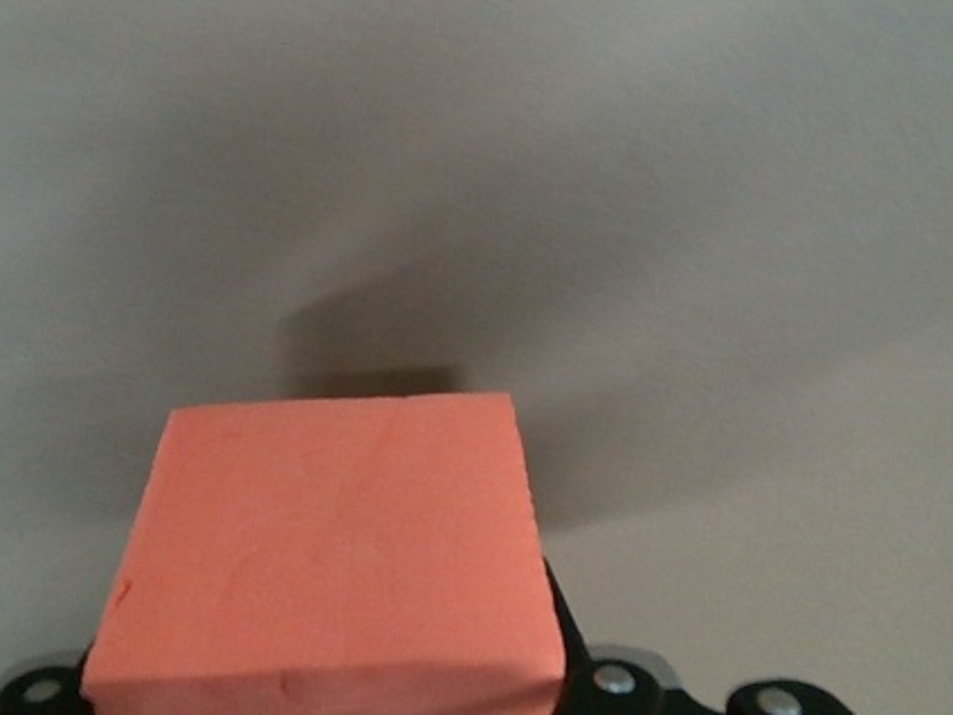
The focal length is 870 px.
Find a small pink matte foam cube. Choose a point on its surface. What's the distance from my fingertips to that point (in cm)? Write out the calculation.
Where the fingertips would meet: at (350, 590), depth ≈ 16.4 cm
Small pink matte foam cube: at (329, 635), depth ≈ 11.3 cm
Forward = object depth - fingertip depth = 11.3 - 16.4 = -5.1 cm
Right of the fingertips ≈ 0.1 cm
Down from the fingertips ≈ -1.2 cm
Straight-line distance = √(forward² + right² + down²) = √((-5.1)² + 0.1² + (-1.2)²) = 5.2 cm
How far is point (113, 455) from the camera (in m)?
0.185
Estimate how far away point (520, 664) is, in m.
0.109
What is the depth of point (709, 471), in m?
0.191
